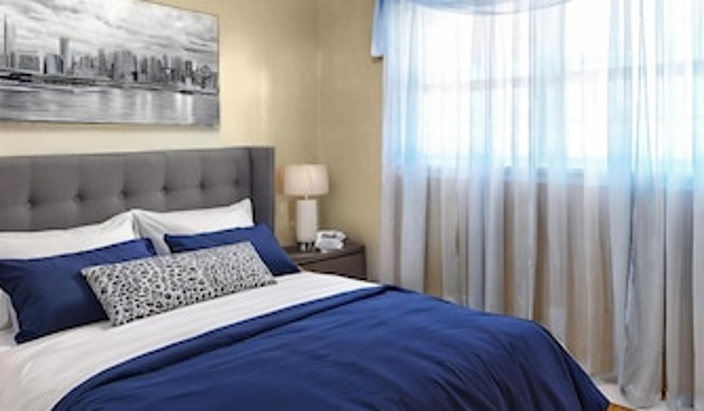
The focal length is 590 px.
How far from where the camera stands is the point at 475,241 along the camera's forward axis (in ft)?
10.7

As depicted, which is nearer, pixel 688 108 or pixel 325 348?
pixel 325 348

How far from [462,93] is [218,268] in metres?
1.60

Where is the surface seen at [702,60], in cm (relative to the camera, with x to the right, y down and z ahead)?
(151, -62, 229)

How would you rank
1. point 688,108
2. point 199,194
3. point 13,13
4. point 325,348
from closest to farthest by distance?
point 325,348 < point 688,108 < point 13,13 < point 199,194

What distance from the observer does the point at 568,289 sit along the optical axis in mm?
2916

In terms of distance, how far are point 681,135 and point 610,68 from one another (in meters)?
0.46

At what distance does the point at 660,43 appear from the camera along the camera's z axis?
7.89 ft

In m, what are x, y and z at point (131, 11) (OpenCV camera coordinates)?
(-1.17, -1.06, 3.26)

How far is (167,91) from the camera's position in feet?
11.3

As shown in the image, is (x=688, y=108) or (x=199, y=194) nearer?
(x=688, y=108)

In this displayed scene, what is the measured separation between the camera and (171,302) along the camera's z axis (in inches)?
101

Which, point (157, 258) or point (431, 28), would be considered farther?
point (431, 28)

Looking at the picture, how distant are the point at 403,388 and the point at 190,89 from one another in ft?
7.94

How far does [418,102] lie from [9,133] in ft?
6.82

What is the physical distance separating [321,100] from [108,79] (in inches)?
56.4

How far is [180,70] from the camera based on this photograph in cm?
347

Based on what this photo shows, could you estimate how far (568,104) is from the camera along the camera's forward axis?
278 cm

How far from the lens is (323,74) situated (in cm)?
416

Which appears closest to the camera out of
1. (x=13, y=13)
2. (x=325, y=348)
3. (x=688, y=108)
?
(x=325, y=348)

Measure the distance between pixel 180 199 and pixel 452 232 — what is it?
1.54 metres

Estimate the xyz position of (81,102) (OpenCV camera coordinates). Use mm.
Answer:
(-1350, -541, 3157)

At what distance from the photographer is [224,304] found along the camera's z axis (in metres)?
2.60
